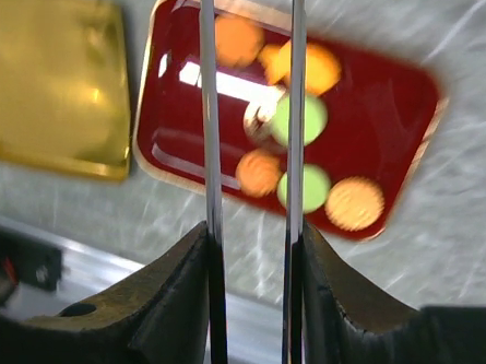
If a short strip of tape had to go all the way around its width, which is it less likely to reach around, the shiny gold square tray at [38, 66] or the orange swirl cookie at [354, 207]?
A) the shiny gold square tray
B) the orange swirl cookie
A)
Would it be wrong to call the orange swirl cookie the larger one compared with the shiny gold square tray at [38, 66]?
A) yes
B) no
A)
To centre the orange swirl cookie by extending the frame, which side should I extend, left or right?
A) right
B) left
A)
